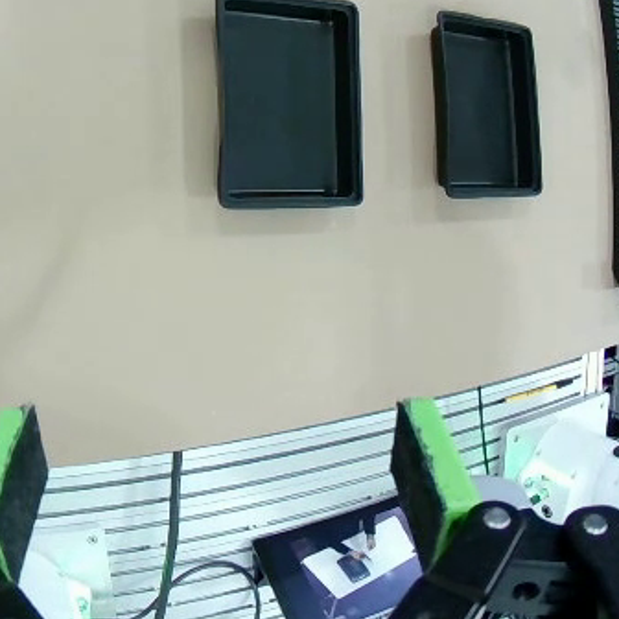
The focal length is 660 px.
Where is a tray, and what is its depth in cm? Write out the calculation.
Position in the image: (288, 61)
Opposite edges: (222, 98), (359, 96)
Apparent size = √((359 - 222)² + (98 - 96)²) = 137 px
Physical size ≈ 12.7 cm
Distance from the camera = focal length × physical size / apparent size = 660 × 12.7 / 137 = 61.2 cm
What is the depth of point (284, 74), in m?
0.595
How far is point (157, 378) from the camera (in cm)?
55.9
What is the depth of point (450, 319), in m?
0.667
